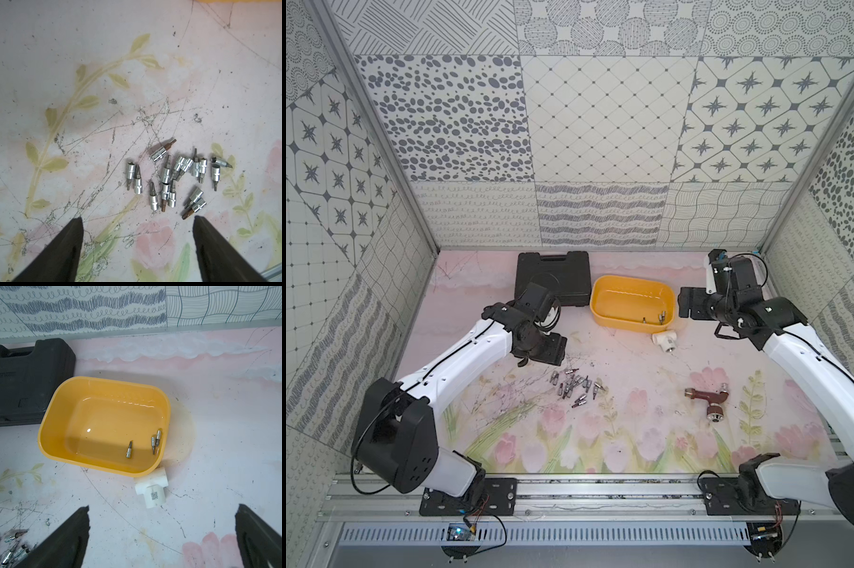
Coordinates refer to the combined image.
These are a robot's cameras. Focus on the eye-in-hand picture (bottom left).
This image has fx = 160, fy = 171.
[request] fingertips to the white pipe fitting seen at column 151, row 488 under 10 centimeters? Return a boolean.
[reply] false
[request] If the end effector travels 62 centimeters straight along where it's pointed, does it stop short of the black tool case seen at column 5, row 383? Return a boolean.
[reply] false
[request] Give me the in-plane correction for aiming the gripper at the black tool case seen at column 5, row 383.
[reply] 34.1 centimeters left; 0.7 centimeters up
